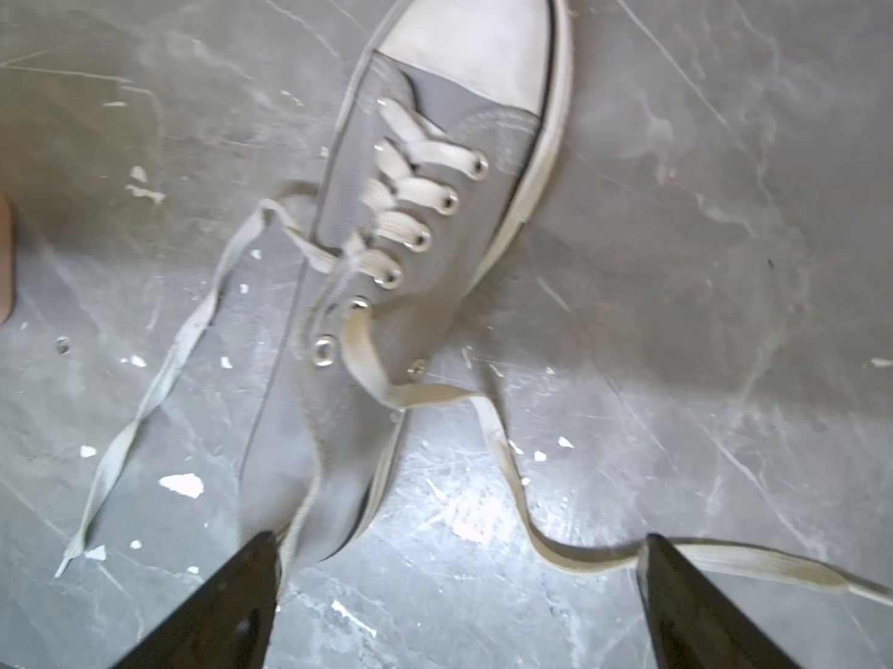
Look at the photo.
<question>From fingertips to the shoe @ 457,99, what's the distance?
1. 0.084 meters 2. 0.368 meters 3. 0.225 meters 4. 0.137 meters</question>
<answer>4</answer>
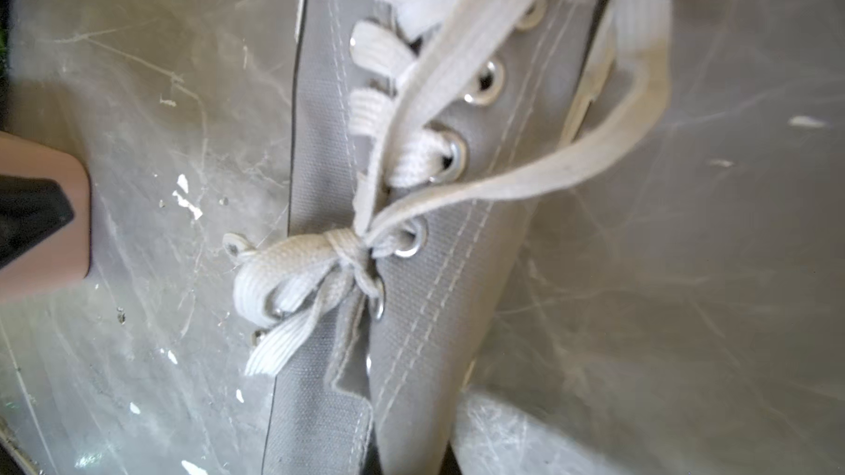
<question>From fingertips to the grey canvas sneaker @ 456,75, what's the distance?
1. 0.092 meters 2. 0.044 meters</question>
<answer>1</answer>
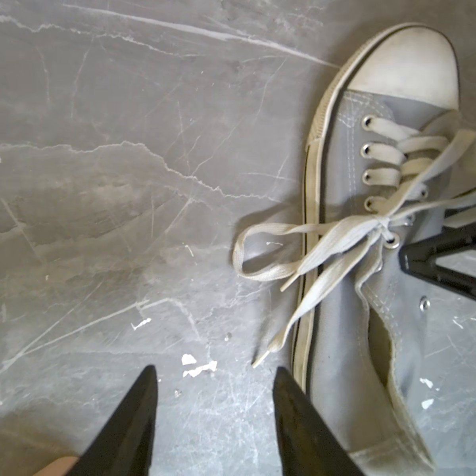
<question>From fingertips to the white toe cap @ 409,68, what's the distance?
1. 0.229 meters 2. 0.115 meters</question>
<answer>1</answer>
